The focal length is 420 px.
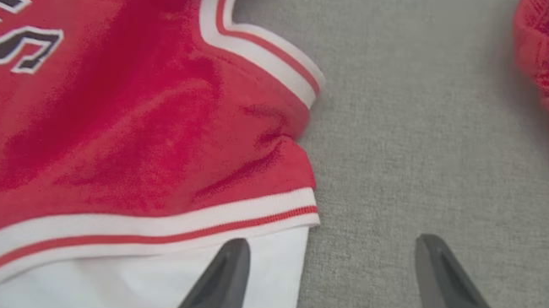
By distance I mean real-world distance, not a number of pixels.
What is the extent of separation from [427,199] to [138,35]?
138 millimetres

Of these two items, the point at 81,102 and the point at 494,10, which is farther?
the point at 494,10

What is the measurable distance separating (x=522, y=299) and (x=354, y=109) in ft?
0.365

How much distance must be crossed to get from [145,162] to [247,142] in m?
0.039

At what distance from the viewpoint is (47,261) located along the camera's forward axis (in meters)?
0.139

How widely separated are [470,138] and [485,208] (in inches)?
1.41

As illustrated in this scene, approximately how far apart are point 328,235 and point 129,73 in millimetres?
104

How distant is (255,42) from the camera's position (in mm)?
172

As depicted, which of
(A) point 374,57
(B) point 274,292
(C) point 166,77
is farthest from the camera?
(A) point 374,57

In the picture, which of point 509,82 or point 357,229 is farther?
point 509,82

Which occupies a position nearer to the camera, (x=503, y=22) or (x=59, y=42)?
(x=59, y=42)

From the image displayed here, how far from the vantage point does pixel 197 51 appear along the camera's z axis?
0.188 m

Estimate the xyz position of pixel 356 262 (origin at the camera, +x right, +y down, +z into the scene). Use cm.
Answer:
(3.3, 4.3, 16.2)

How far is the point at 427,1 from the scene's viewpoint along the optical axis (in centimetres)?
24.6

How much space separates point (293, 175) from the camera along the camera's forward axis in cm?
17.0

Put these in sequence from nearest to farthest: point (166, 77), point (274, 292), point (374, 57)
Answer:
point (274, 292), point (166, 77), point (374, 57)

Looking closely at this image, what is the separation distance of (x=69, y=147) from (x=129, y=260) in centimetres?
4.7

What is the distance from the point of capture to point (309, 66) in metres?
0.179

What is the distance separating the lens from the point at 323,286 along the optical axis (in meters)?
0.158

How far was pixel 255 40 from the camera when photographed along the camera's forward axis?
173 millimetres

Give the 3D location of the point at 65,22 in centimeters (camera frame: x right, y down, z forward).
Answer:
(-7.7, -4.8, 17.4)

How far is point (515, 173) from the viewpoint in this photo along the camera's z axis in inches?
7.01

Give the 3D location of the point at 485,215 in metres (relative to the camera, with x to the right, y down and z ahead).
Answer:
(0.090, 0.026, 0.168)
